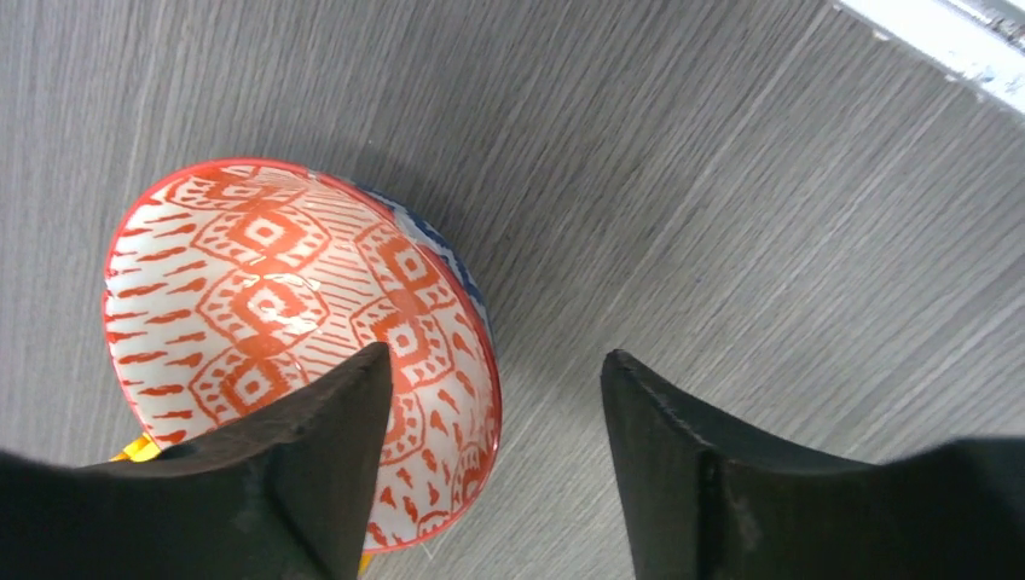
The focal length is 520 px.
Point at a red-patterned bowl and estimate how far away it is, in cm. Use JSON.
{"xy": [278, 314], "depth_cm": 17.9}
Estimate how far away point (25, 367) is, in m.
0.249
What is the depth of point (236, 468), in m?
0.066
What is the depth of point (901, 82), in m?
0.131
